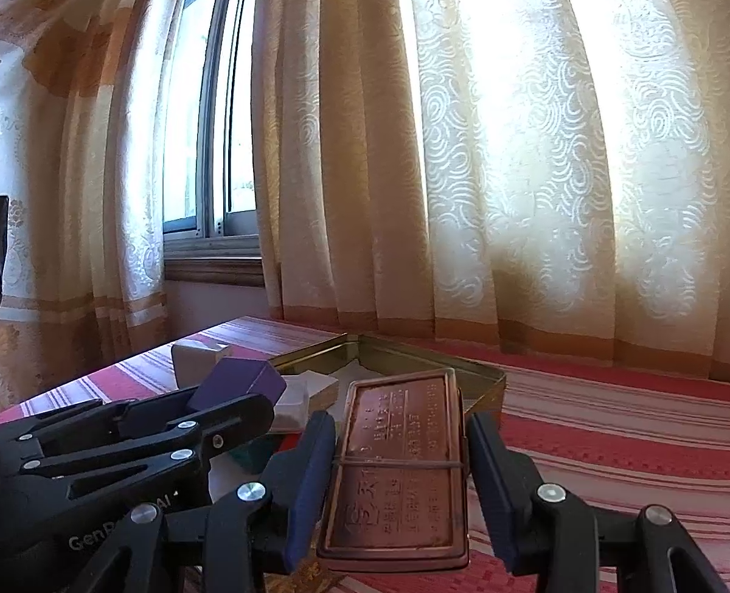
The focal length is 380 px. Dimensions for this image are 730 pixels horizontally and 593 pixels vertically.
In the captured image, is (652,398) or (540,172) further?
(540,172)

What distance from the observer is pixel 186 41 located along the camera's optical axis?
2.655 feet

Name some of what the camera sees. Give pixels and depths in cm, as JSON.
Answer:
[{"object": "purple block", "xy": [243, 383], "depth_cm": 16.0}, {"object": "copper tin", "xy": [398, 468], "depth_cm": 10.0}]

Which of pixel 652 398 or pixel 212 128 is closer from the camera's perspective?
pixel 652 398

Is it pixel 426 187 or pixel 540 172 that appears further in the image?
pixel 426 187

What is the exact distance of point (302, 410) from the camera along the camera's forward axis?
246mm

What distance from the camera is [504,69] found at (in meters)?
0.409

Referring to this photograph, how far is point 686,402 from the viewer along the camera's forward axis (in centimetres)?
28.9

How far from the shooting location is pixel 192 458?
3.52 inches

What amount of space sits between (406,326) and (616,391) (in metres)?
0.306

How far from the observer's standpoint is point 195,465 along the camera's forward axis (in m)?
0.088

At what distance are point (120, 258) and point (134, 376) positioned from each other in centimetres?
51.1

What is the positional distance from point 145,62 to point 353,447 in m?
1.075

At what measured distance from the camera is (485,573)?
0.506 feet

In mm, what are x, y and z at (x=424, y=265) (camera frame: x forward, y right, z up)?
(506, 81, 43)

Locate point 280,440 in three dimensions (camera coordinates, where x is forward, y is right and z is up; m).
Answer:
(0.252, -0.063, -0.103)

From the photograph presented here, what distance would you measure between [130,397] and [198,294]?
536 mm

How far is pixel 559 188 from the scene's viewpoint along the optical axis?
388mm
